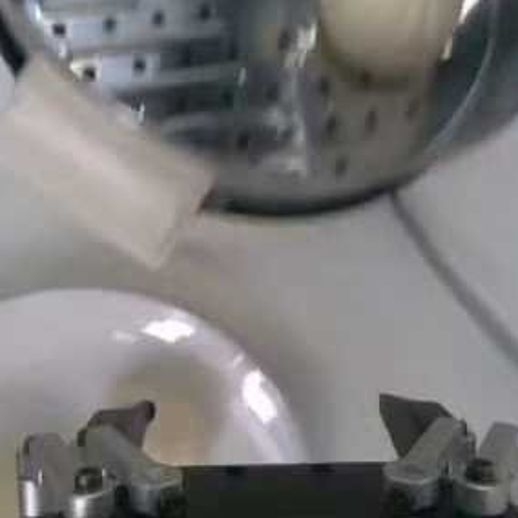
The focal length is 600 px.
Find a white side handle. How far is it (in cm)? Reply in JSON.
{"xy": [101, 165], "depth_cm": 23.9}
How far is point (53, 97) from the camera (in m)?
0.234
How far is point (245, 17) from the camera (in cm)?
31.4
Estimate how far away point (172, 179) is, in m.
0.243
